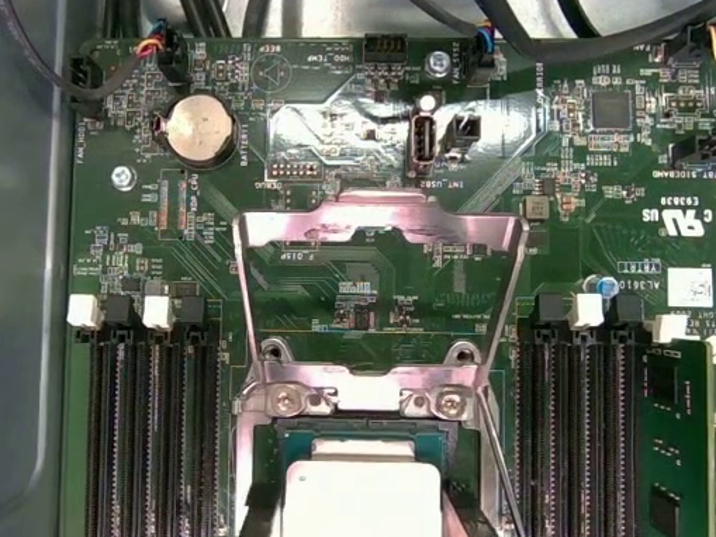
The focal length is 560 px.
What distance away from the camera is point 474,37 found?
0.503ft

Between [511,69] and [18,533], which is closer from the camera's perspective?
[18,533]

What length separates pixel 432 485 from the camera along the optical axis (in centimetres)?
15.0

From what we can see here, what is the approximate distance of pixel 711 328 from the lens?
0.167m

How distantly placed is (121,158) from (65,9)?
4.8 cm

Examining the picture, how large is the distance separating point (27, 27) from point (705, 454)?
0.665 feet

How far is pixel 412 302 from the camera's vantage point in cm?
16.5

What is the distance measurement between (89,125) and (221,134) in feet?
0.141

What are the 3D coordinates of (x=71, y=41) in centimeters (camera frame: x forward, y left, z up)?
(16.5, 8.8, 6.9)

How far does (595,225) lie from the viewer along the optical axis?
0.552ft

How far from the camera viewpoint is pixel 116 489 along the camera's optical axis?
0.518 ft

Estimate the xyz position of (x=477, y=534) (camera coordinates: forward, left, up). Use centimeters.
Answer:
(12.1, -2.6, -5.8)

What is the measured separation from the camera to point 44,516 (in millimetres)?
153

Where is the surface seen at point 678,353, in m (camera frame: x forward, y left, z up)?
(0.144, -0.081, -0.021)

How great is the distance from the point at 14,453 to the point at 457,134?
149mm

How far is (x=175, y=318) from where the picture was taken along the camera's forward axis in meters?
0.153

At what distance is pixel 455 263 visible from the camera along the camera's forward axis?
0.546 feet

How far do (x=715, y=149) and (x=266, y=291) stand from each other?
135mm

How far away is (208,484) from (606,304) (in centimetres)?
12.3
